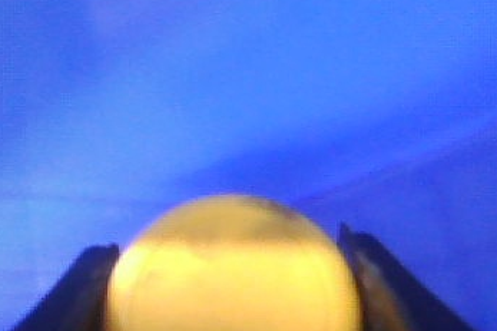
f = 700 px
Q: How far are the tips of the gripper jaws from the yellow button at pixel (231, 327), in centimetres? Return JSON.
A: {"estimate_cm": 2.3}
